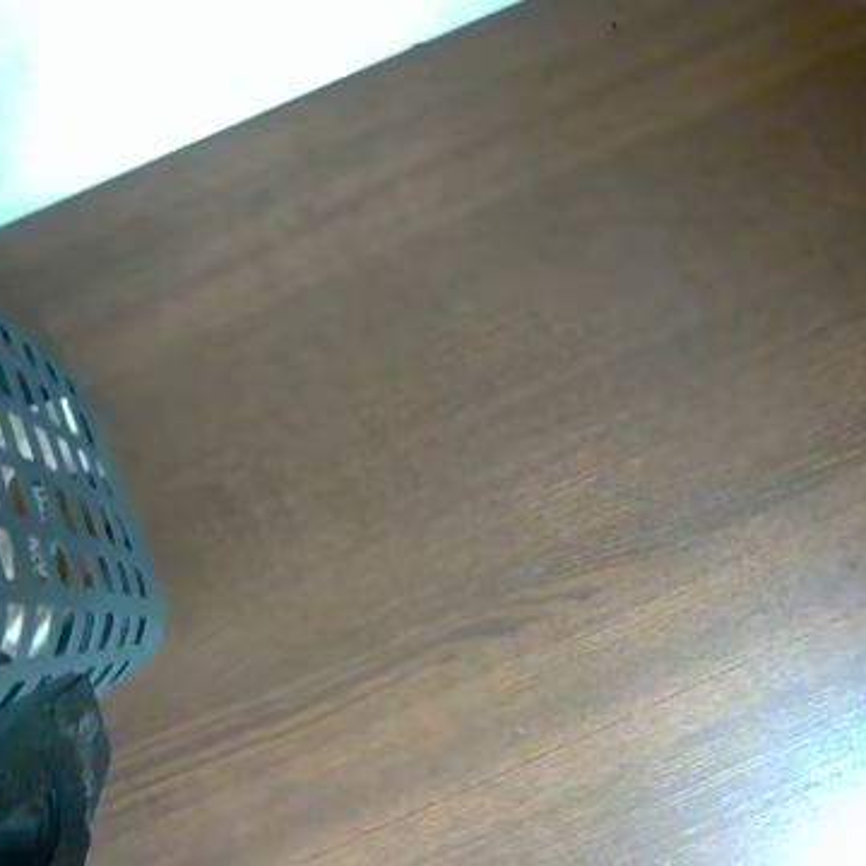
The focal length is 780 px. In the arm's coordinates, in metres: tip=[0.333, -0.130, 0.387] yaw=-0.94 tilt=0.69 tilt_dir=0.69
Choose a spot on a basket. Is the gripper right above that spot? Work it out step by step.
Basket: at (10, 600)
Where the gripper would land: (525, 656)
Gap right in the picture ~ -0.189 m
Gap up in the picture ~ 0.021 m
Picture right, in the arm's axes = (cos(yaw), sin(yaw)) = (cos(-0.94), sin(-0.94)) = (0.590, -0.808)
Picture up, in the arm's axes = (-sin(yaw), cos(yaw)) = (0.808, 0.590)
Move = gap right * picture right + gap up * picture up = -0.189 * (0.590, -0.808) + 0.021 * (0.808, 0.590) = (-0.095, 0.165) m
New position = tip + move = (0.333, -0.130) + (-0.095, 0.165) = (0.238, 0.035) m
Distance to move = sqrt((-0.095)**2 + 0.165**2) = 0.190 m
Lined up (within 0.02 m)? 0.190 >= 0.02, so no
